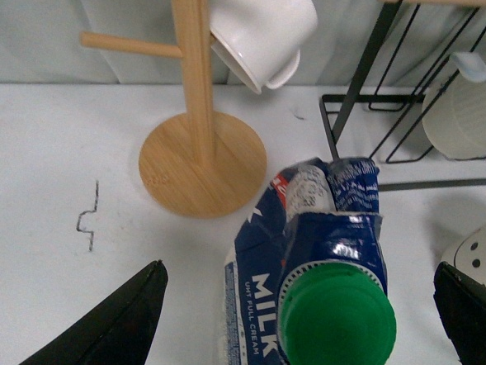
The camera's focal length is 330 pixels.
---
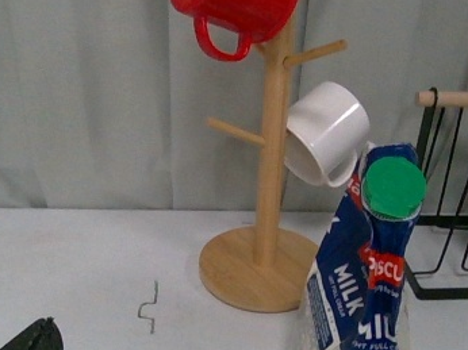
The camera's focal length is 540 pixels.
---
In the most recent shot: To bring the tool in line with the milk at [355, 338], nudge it right.
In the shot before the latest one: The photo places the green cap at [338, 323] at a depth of 3in.
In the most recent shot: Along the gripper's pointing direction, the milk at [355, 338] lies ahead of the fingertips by 5in.
